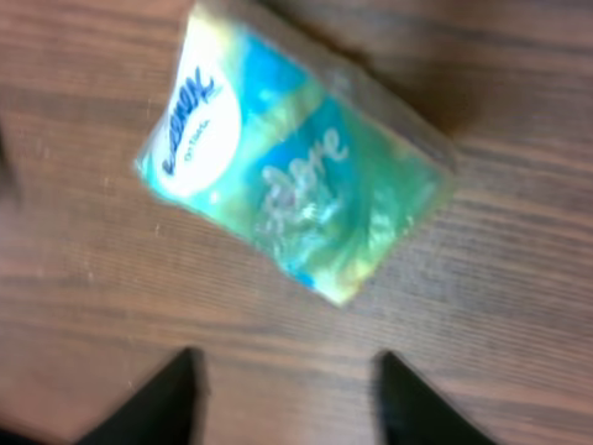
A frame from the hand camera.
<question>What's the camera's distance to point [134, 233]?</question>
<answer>6.5 inches.</answer>
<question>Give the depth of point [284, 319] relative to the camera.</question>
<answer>6.6 inches.</answer>
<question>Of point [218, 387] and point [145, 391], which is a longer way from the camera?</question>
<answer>Point [218, 387].</answer>
